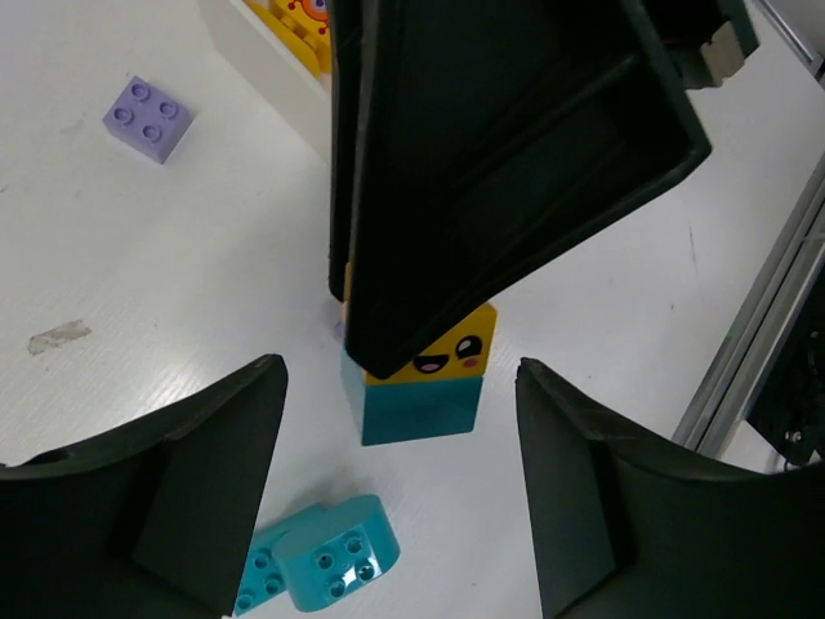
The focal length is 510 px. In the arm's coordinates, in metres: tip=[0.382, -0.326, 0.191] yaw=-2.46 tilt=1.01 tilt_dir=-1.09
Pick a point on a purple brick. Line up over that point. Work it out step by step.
Purple brick: pixel (147, 119)
Going straight down, the gripper lands at: (391, 370)
Error right in the image ≈ -0.098 m
Error up in the image ≈ 0.133 m
Image right, in the arm's axes = (cos(yaw), sin(yaw)) = (cos(-2.46), sin(-2.46)) = (-0.777, -0.630)
Image up, in the arm's axes = (-sin(yaw), cos(yaw)) = (0.630, -0.777)
Move = error right · image right + error up · image up = -0.098 · (-0.777, -0.630) + 0.133 · (0.630, -0.777) = (0.160, -0.042) m
New position = tip + move = (0.382, -0.326) + (0.160, -0.042) = (0.542, -0.368) m
Length of the move = √(0.160² + (-0.042)²) = 0.165 m
Lined up to begin with (within 0.02 m)? 0.165 ≥ 0.02, so no
